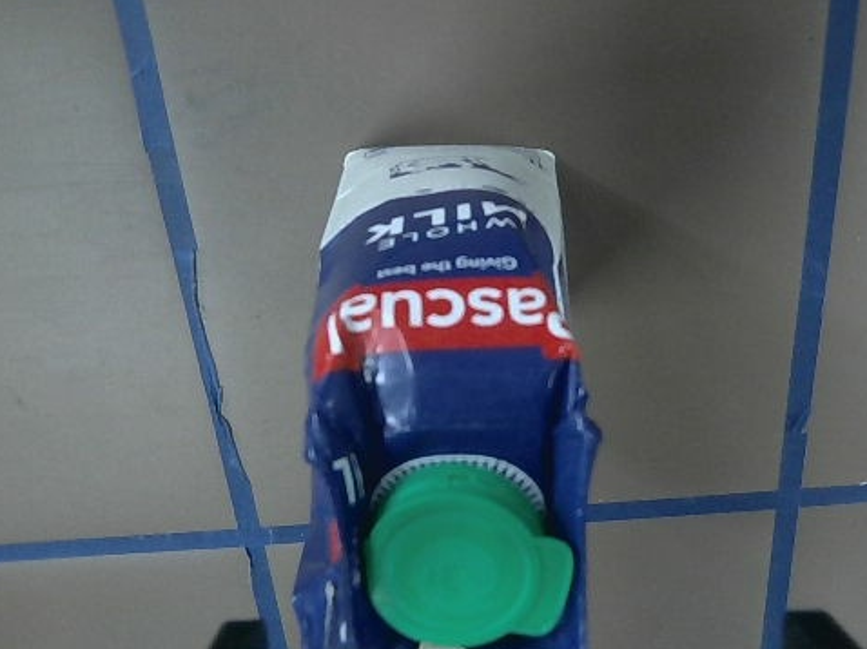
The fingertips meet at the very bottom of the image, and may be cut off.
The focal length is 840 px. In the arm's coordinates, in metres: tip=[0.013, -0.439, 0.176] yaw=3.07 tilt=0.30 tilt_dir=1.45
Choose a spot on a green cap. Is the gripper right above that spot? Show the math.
Green cap: at (463, 570)
Spot straight below the gripper: (521, 639)
Gap right in the picture ~ -0.010 m
Gap up in the picture ~ 0.025 m
Picture right, in the arm's axes = (cos(yaw), sin(yaw)) = (cos(3.07), sin(3.07)) = (-0.997, 0.072)
Picture up, in the arm's axes = (-sin(yaw), cos(yaw)) = (-0.072, -0.997)
Move = gap right * picture right + gap up * picture up = -0.010 * (-0.997, 0.072) + 0.025 * (-0.072, -0.997) = (0.008, -0.026) m
Target = tip + move = (0.013, -0.439) + (0.008, -0.026) = (0.021, -0.465) m
Length of the move = sqrt(0.008**2 + (-0.026)**2) = 0.027 m
Lined up (within 0.02 m)? 0.027 >= 0.02, so no
